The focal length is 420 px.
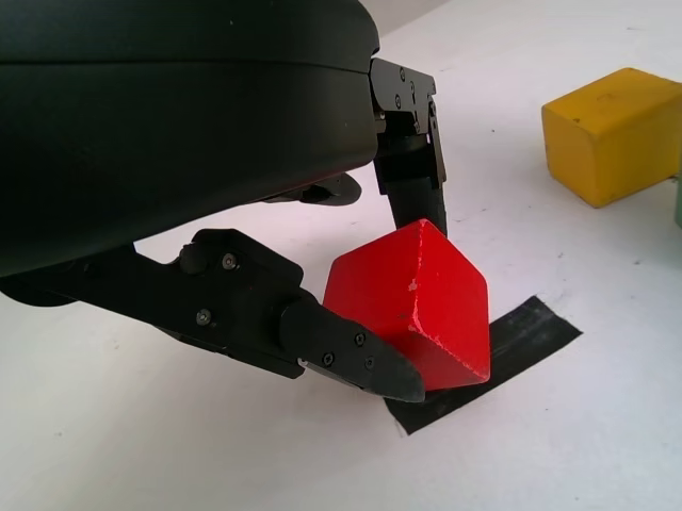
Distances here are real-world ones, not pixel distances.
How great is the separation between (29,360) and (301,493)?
230 mm

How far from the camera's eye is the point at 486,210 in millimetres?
228

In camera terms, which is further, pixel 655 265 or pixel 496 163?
pixel 496 163

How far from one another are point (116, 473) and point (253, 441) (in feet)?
0.25

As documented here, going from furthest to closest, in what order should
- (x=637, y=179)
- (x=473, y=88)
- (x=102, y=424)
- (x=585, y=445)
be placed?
1. (x=473, y=88)
2. (x=102, y=424)
3. (x=637, y=179)
4. (x=585, y=445)

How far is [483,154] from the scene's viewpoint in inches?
10.02

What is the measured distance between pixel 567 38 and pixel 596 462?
281 millimetres

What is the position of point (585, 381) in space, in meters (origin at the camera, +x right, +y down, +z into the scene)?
(0.094, 0.050, 0.158)

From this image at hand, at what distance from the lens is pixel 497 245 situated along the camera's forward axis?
0.21 metres

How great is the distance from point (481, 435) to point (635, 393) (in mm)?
57

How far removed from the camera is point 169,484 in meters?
0.20

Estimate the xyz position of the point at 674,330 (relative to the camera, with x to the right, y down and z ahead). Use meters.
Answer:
(0.127, 0.030, 0.158)

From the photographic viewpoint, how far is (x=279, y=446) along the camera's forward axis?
19.0 cm

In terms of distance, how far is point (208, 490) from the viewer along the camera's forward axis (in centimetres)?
18.9

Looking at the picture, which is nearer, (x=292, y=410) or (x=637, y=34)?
(x=292, y=410)

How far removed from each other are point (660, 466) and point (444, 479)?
70 mm

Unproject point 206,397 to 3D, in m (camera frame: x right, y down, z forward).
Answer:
(-0.070, 0.077, 0.219)

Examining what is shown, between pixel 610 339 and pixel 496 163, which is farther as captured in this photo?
pixel 496 163

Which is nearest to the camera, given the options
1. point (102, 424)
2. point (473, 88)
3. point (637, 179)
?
point (637, 179)

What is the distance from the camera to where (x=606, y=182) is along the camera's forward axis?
18.8cm

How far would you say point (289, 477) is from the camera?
180 mm

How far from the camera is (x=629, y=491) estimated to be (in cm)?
13.5

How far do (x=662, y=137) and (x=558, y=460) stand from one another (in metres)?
0.14
